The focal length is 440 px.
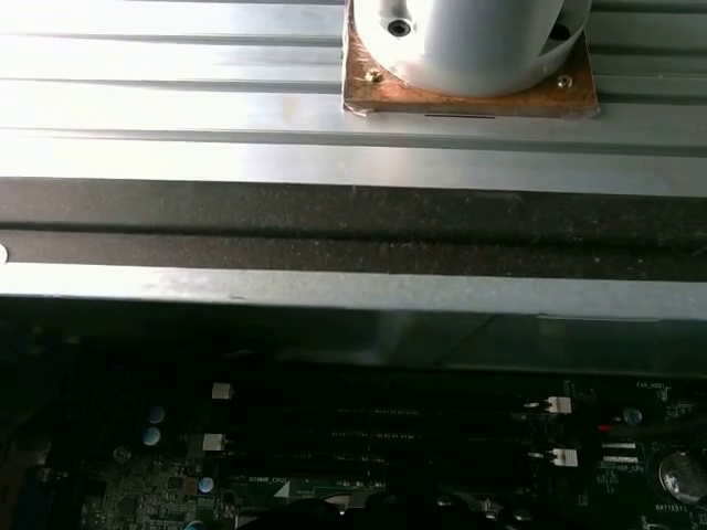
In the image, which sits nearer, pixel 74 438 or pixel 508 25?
pixel 74 438

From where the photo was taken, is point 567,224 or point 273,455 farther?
point 273,455

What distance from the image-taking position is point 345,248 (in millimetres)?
63

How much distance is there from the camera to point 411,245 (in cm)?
6.3

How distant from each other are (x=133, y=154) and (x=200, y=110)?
0.162 ft

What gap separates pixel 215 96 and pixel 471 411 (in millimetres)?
241

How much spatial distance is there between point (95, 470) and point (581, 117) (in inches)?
12.81

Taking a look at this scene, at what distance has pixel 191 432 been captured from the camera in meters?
0.193

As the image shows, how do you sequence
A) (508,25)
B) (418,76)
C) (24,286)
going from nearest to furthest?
(24,286) < (508,25) < (418,76)

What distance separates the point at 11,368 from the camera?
5.38 inches

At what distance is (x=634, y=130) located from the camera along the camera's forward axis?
0.883 ft

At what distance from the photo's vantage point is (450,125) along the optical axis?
0.271 meters

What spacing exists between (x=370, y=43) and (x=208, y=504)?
267 mm

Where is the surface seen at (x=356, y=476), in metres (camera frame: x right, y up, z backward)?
(0.001, -0.088, -0.186)

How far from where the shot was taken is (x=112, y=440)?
193 millimetres

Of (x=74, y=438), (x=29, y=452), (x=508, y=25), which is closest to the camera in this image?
(x=29, y=452)

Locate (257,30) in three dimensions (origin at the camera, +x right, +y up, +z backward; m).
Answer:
(-0.067, 0.166, -0.300)

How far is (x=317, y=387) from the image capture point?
19.8 cm

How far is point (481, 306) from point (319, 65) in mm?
271

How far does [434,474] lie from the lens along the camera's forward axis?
18.5 centimetres

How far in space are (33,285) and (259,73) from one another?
0.858 ft

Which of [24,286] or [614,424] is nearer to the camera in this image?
[24,286]

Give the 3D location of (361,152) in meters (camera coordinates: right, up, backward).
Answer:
(0.005, 0.071, -0.265)
